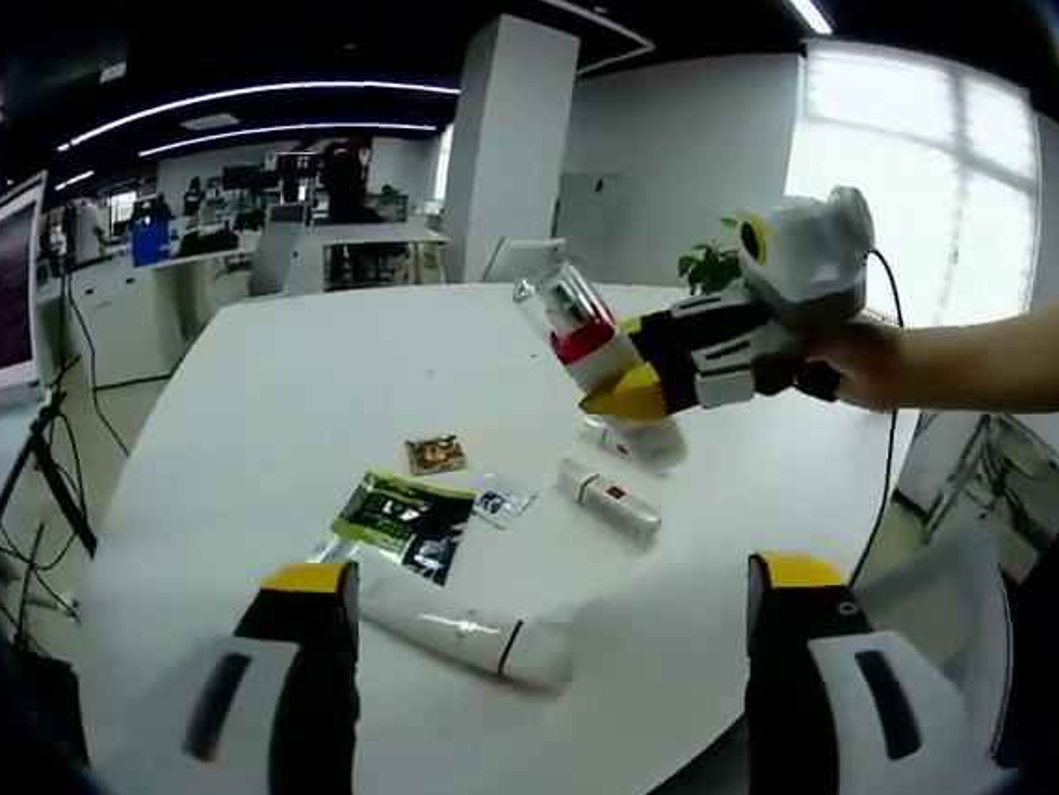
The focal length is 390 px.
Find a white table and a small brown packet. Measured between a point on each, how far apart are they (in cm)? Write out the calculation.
White table: pixel (283, 404), depth ≈ 46.4 cm
Small brown packet: pixel (435, 454), depth ≈ 43.3 cm
Offset in the image plane ≈ 25.3 cm
Depth offset = 46.4 - 43.3 = 3.1 cm
Straight-line distance = √(offset in the image plane² + depth offset²) = √(25.3² + 3.1²) = 25.5 cm
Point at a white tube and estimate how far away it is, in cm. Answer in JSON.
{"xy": [459, 634], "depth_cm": 22.0}
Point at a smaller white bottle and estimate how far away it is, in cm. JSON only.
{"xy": [608, 498], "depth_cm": 36.6}
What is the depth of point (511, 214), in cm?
288.9
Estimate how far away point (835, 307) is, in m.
0.17
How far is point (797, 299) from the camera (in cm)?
17.1
